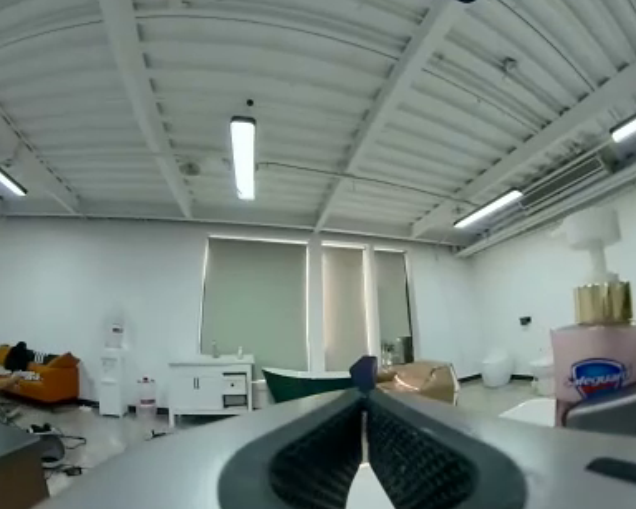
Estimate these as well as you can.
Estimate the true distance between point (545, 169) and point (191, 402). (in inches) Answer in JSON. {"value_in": 215.5}
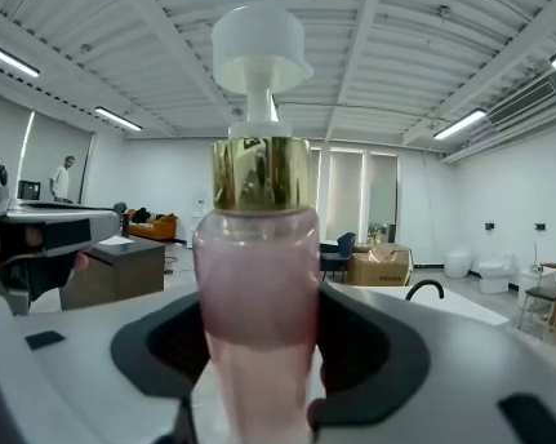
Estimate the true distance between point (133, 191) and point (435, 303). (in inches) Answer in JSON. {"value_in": 261.5}
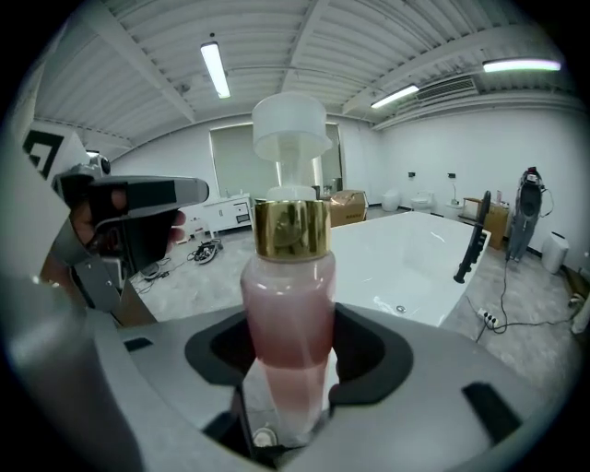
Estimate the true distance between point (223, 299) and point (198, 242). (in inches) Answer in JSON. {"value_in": 88.1}
